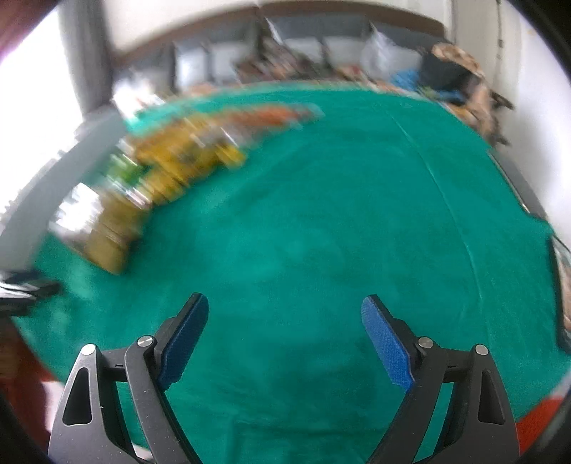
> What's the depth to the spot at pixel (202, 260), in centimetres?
Around 16.7 centimetres.
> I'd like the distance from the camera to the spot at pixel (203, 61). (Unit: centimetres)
Around 95.7 centimetres.
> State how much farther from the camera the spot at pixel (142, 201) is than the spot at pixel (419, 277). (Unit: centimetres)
Around 6.5 centimetres.
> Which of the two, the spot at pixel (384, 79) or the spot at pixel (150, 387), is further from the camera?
The spot at pixel (384, 79).
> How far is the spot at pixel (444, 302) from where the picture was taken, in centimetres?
Around 12.6 centimetres.
